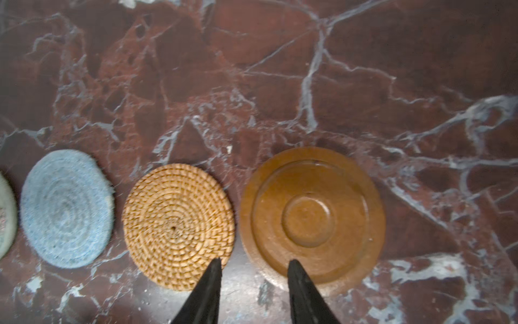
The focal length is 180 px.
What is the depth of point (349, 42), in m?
0.144
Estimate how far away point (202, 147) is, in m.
0.163
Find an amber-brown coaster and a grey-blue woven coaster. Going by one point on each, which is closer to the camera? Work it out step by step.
Amber-brown coaster: at (312, 214), depth ~ 14.2 cm
Grey-blue woven coaster: at (67, 191), depth ~ 17.8 cm
Depths: 14.2 < 17.8
Closer: amber-brown coaster
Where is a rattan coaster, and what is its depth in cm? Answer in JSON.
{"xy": [177, 214], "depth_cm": 16.4}
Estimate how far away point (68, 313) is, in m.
0.189
